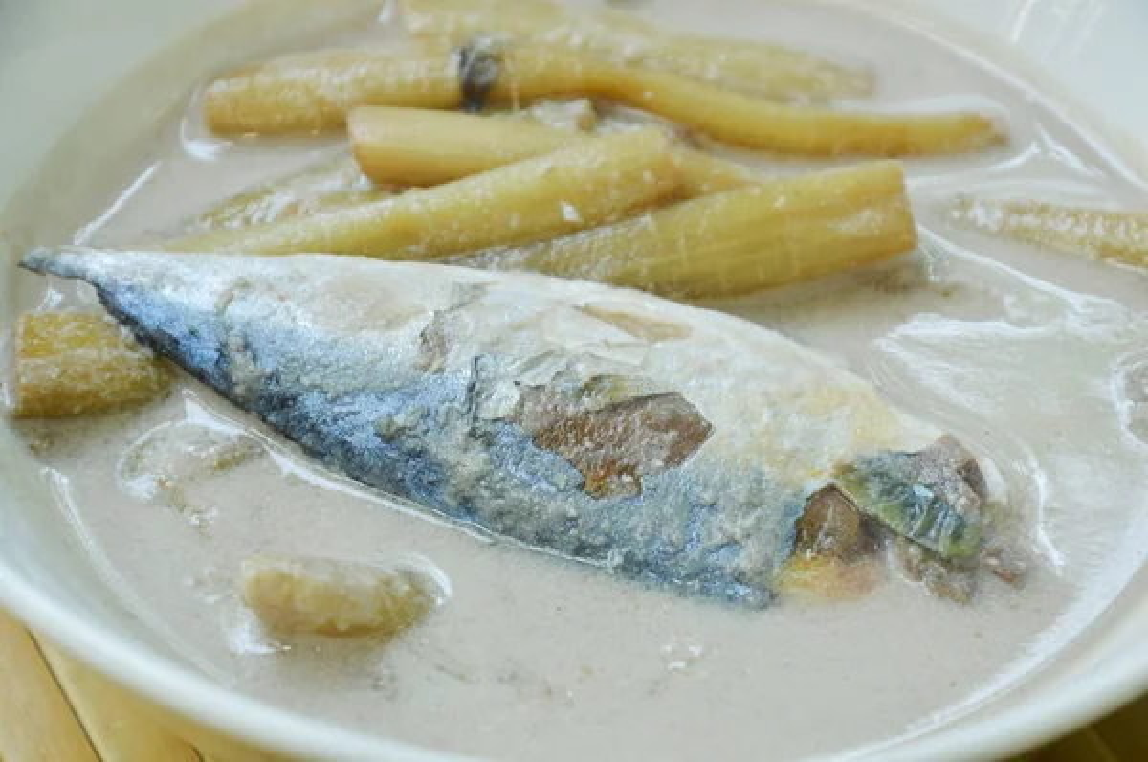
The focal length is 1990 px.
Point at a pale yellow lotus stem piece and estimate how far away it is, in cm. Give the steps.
Position in the image: (567, 79)
Endpoints: (211, 85), (1003, 131)
Size in pixels = sqrt((1003 - 211)^2 + (131 - 85)^2) = 793 px
True size ≈ 12.1 cm
Distance from the camera = focal length * true size / size in pixels = 1990 * 12.1 / 793 = 30.4 cm
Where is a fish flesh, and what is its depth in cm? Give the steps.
Position in the image: (557, 408)
Endpoints: (22, 263), (986, 523)
Size in pixels = sqrt((986 - 22)^2 + (523 - 263)^2) = 998 px
True size ≈ 12.2 cm
Distance from the camera = focal length * true size / size in pixels = 1990 * 12.2 / 998 = 24.3 cm
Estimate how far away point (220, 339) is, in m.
0.253
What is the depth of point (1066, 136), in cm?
31.0
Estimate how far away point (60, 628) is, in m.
0.209
